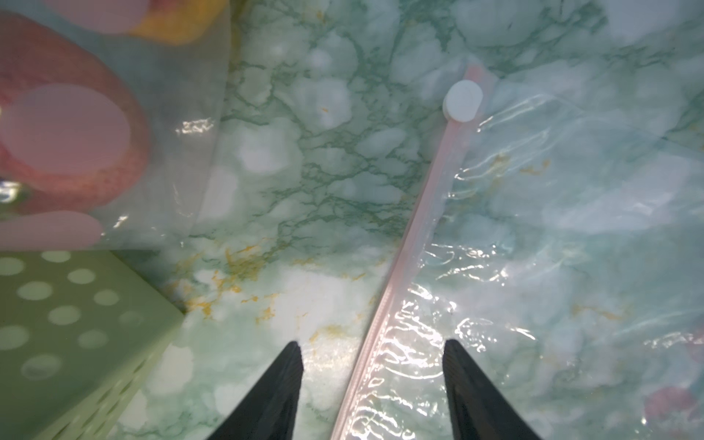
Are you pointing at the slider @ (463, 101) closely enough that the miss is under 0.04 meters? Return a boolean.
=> false
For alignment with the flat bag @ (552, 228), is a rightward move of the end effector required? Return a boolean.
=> true
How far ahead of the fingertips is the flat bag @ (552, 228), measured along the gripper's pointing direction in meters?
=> Roughly 0.043 meters ahead of the tips.
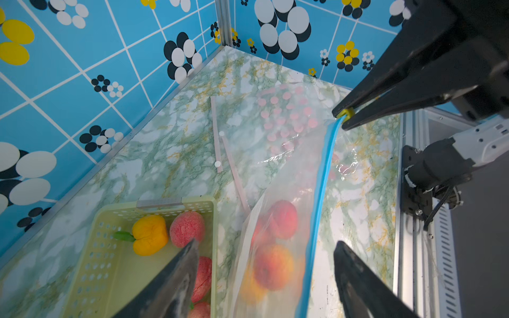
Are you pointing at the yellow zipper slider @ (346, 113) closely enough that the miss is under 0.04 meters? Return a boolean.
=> false
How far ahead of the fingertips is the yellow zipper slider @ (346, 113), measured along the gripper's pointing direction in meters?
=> Roughly 0.074 meters ahead of the tips.
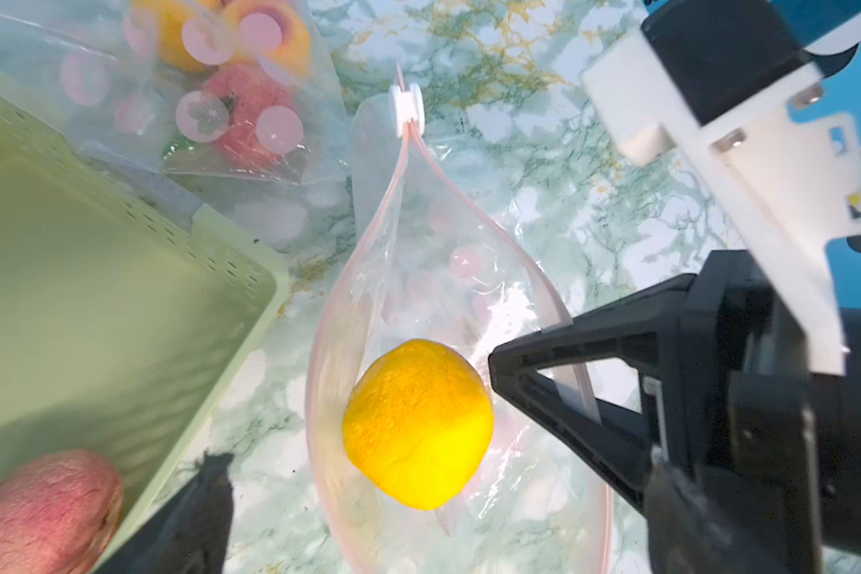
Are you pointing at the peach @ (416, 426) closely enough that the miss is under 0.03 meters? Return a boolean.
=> false
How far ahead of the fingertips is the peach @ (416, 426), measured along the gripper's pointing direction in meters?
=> Roughly 0.069 meters ahead of the tips.
